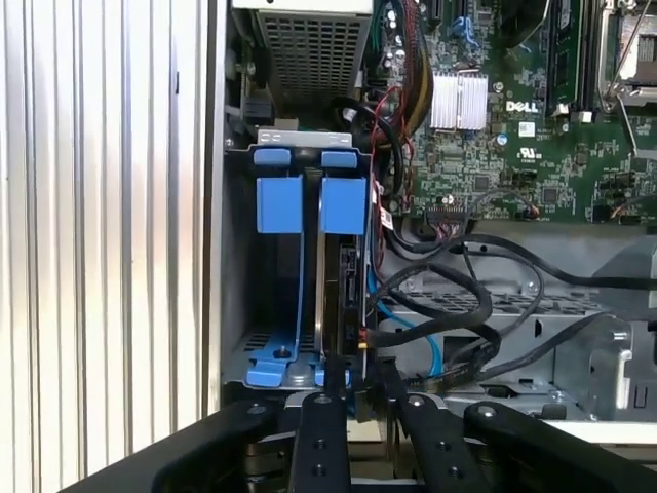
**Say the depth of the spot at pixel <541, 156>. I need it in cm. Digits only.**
33

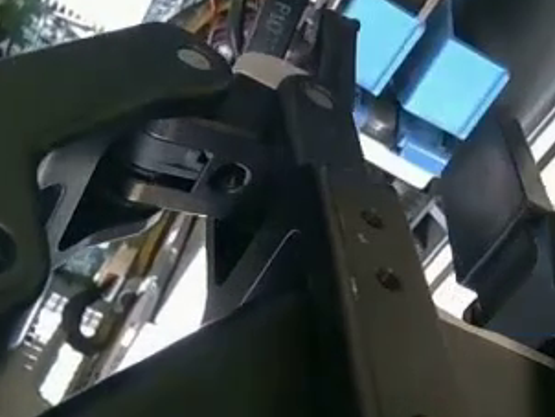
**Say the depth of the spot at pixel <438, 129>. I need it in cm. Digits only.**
22

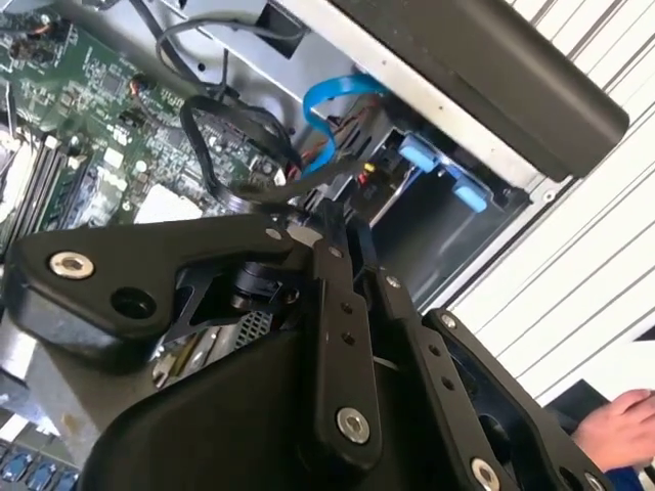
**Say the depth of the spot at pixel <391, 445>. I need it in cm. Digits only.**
7

